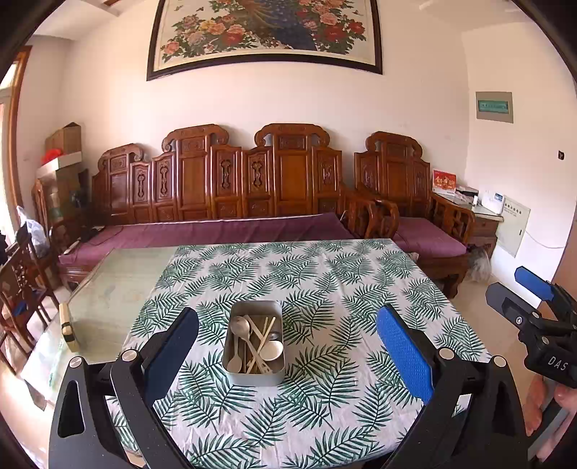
Can you tell how far the surface at column 272, row 96 is from the camera? (in m)
1.31m.
When you look at this photo, can you tell me which of the two, the surface at column 320, row 376 or the surface at column 331, row 343, is positioned farther away from the camera that took it?
The surface at column 331, row 343.
Give me the direct distance from the surface at column 320, row 376 to the surface at column 256, row 160. (in m)
1.38m.
